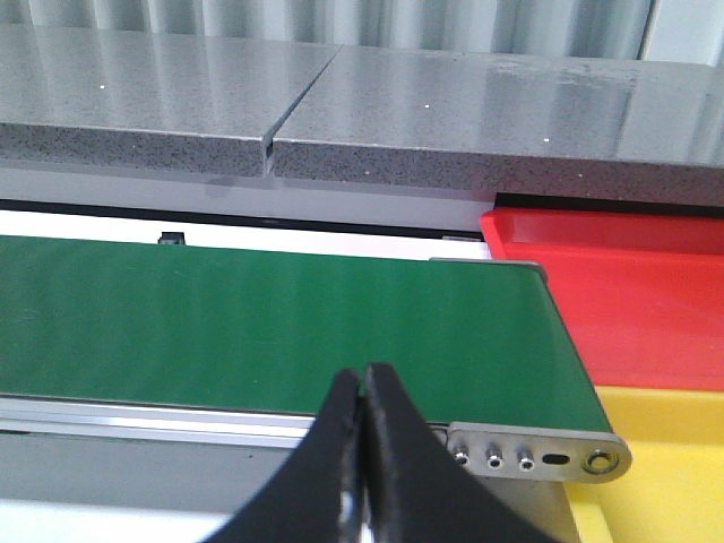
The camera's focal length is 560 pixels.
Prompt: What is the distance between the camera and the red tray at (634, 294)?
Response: about 48.1 centimeters

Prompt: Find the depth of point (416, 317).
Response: about 32.1 centimeters

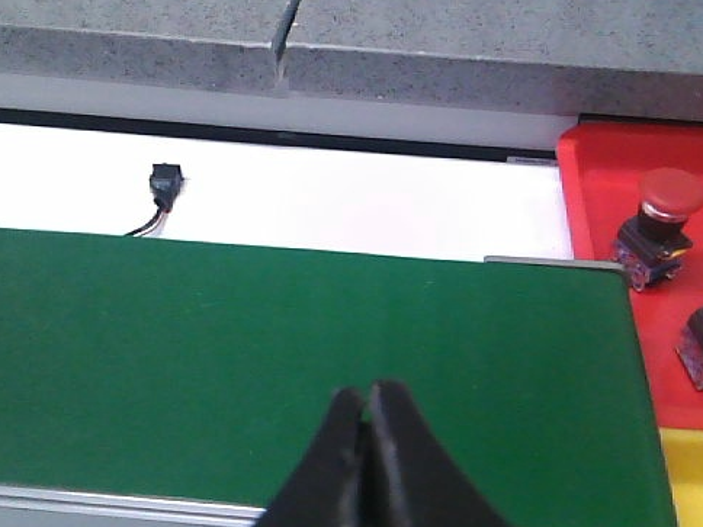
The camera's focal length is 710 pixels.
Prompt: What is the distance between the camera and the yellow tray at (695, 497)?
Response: about 37.5 centimeters

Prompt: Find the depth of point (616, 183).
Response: about 53.9 centimeters

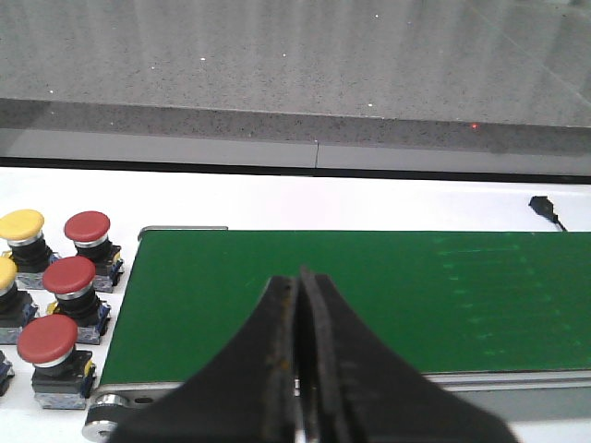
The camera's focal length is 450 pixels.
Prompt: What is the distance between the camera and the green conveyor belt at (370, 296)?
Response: about 37.1 centimeters

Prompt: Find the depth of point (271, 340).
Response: about 8.1 centimeters

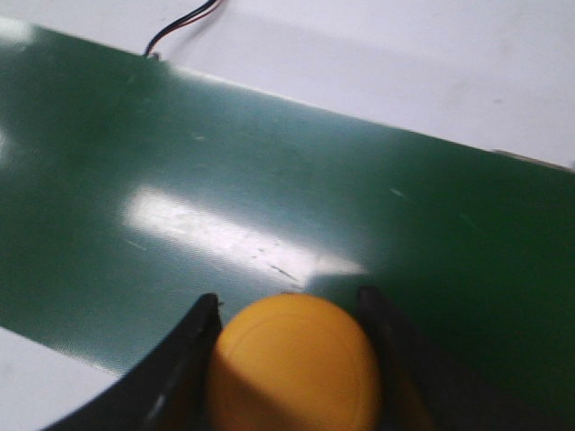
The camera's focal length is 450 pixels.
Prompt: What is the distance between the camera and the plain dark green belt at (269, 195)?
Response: about 21.0 centimeters

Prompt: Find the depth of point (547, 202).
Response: about 19.4 centimeters

